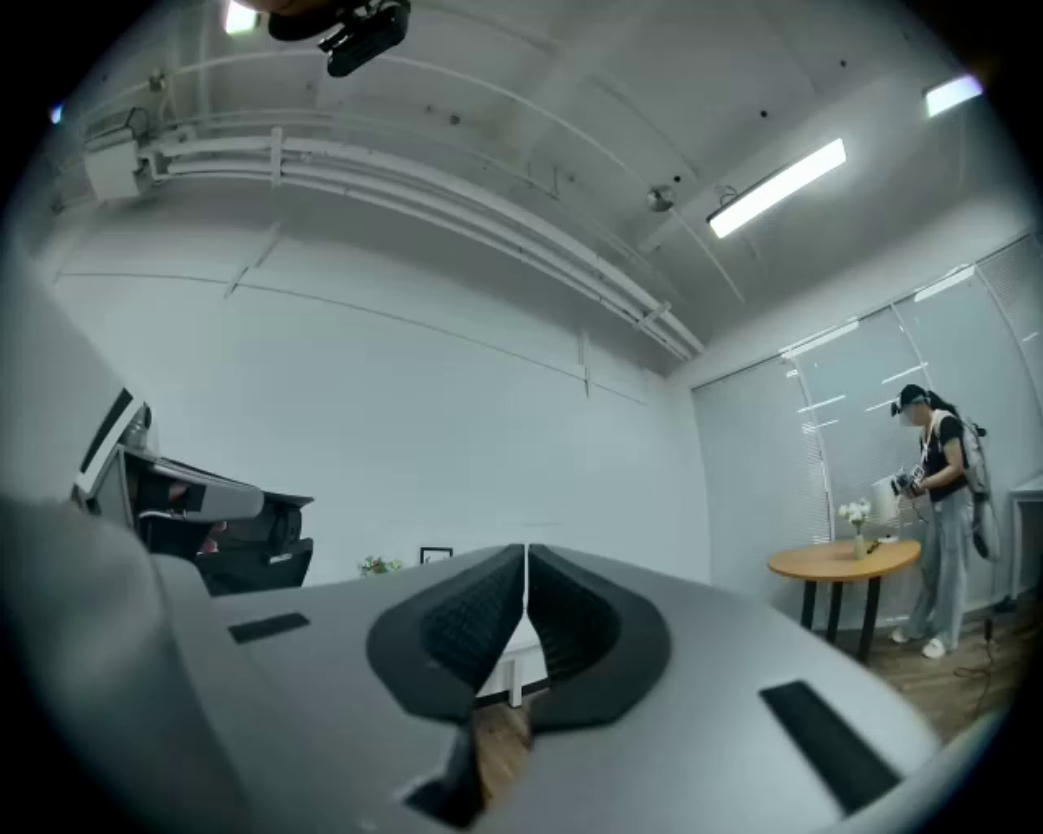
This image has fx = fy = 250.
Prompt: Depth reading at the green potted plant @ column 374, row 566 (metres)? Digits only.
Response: 0.804

